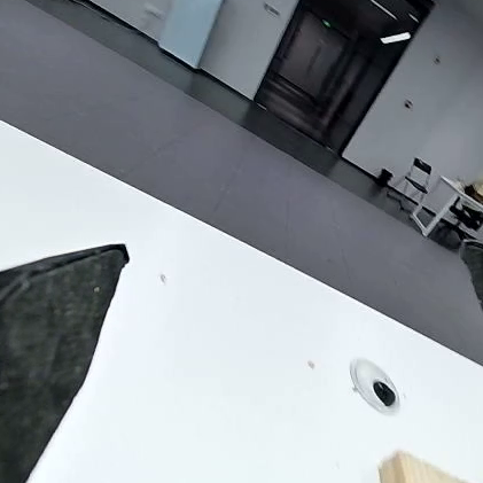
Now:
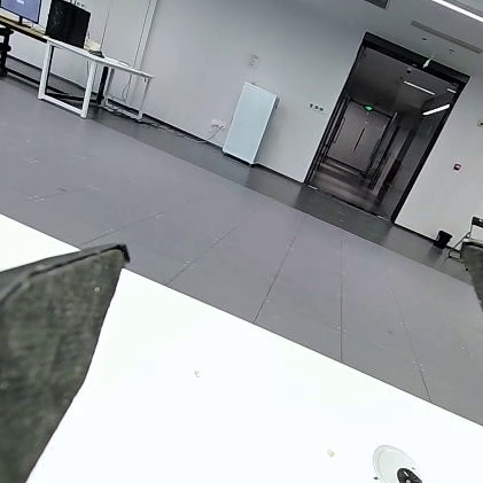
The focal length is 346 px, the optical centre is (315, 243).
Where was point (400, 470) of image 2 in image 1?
[376, 383]
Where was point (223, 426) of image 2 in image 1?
[197, 338]
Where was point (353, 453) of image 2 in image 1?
[333, 366]
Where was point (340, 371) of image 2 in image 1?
[312, 288]
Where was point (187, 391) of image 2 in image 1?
[151, 301]
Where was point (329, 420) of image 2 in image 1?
[307, 335]
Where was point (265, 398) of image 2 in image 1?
[240, 312]
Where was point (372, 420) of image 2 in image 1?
[346, 336]
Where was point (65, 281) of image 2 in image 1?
on the gripper
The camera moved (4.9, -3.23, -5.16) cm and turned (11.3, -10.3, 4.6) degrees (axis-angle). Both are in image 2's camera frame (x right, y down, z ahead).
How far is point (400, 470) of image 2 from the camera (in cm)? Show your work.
In image 1: (376, 383)
Lens distortion: small
Without the rotation = (376, 383) rotated by (-11.3, 10.3, -4.6) degrees = (470, 473)
Parallax in x = 470 - 400 = 70 px
Pixels from centre = 470 - 315 = 155 px
Depth = (focal length · move right - pixels from centre · move ahead) / parallax = (346 · 4.9 - 155 · (-5.16)) / 70 = (1695.4 - (-799.8)) / 70 = 2495.2 / 70 = 35.6 cm
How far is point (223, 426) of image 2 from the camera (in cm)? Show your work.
In image 1: (197, 338)
Lens distortion: small
Without the rotation = (197, 338) rotated by (-11.3, 10.3, -4.6) degrees = (268, 418)
Parallax in x = 268 - 223 = 45 px
Pixels from centre = 268 - 315 = -47 px
Depth = (focal length · move right - pixels from centre · move ahead) / parallax = (346 · 4.9 - (-47) · (-5.16)) / 45 = (1695.4 - 242.52) / 45 = 1452.88 / 45 = 32.3 cm
